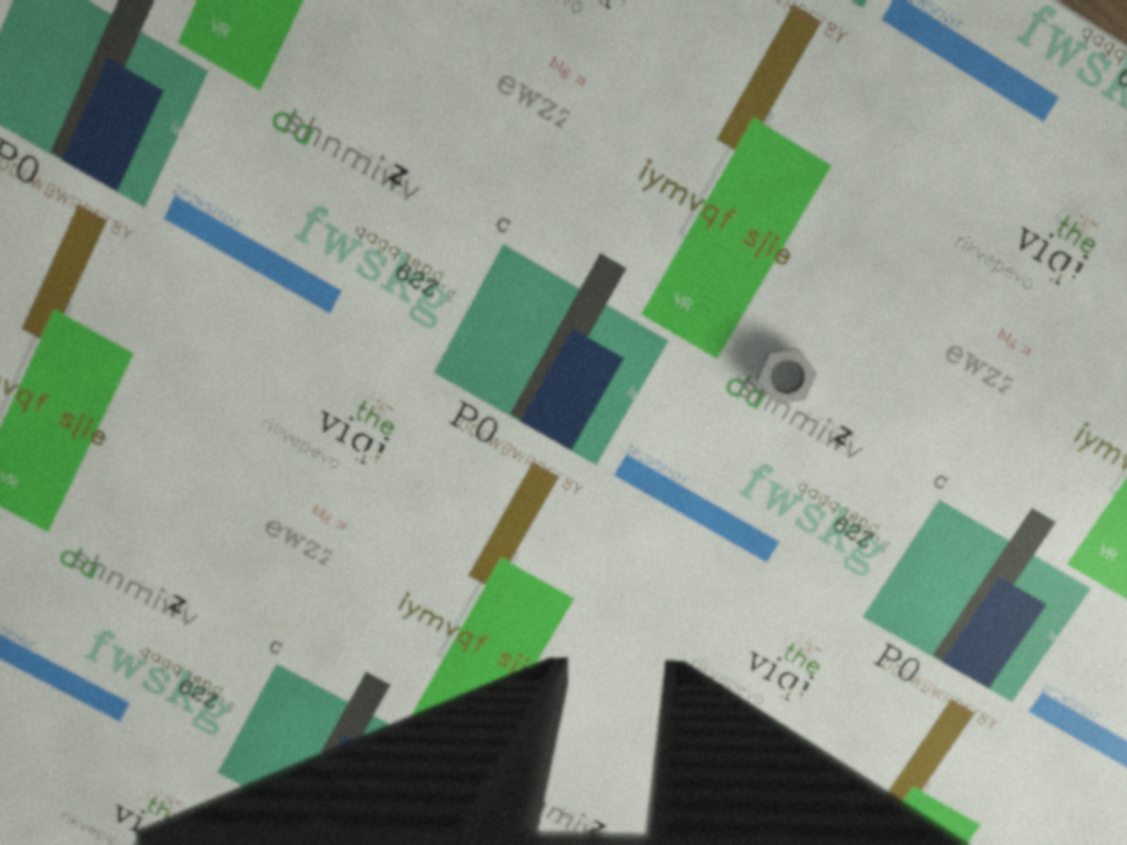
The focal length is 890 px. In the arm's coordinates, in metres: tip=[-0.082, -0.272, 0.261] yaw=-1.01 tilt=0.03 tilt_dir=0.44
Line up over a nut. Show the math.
Nut: at (805, 375)
Going straight down, the gripper lands at: (663, 422)
Error right in the picture ≈ 0.053 m
Error up in the picture ≈ 0.020 m
Picture right, in the arm's axes = (cos(yaw), sin(yaw)) = (cos(-1.01), sin(-1.01)) = (0.532, -0.847)
Picture up, in the arm's axes = (-sin(yaw), cos(yaw)) = (0.847, 0.532)
Move = error right × picture right + error up × picture up = 0.053 × (0.532, -0.847) + 0.020 × (0.847, 0.532) = (0.045, -0.034) m
New position = tip + move = (-0.082, -0.272) + (0.045, -0.034) = (-0.037, -0.306) m
Length of the move = √(0.045² + (-0.034)²) = 0.056 m
Already lined up (within 0.02 m)? 0.056 ≥ 0.02, so no
